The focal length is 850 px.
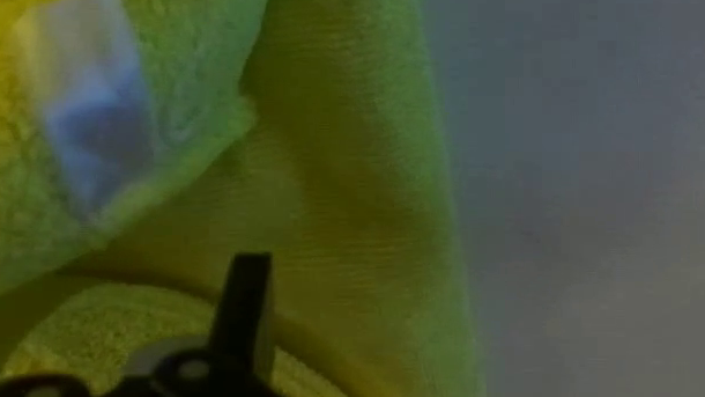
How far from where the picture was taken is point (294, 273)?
8.86 inches

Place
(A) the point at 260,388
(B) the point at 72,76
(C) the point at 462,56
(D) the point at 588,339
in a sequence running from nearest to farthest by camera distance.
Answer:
(A) the point at 260,388, (B) the point at 72,76, (C) the point at 462,56, (D) the point at 588,339

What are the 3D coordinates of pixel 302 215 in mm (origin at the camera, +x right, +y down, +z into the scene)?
(-13, 4, 215)

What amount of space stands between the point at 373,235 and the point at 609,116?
0.064 m

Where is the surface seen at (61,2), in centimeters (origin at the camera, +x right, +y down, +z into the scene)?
(-5.3, -3.6, 15.2)

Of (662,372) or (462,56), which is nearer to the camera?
(462,56)

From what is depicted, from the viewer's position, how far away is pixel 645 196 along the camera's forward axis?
217 millimetres

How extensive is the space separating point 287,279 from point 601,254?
84 millimetres

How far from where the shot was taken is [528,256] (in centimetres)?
22.8

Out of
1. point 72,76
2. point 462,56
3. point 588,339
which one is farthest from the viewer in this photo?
point 588,339

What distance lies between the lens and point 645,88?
198mm

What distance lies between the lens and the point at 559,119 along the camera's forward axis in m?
0.201

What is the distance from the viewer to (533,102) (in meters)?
0.198

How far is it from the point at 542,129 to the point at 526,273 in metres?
0.047

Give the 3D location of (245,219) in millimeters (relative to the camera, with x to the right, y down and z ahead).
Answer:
(-27, 5, 216)

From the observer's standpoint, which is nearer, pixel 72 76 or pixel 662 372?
pixel 72 76

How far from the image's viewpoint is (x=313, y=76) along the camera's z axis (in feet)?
0.617

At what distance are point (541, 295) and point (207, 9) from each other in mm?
128

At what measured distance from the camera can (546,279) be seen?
23.4cm

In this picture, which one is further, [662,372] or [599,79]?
[662,372]

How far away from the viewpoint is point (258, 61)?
188mm

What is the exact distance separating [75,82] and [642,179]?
13.8cm

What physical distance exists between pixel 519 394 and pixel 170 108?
5.97 inches
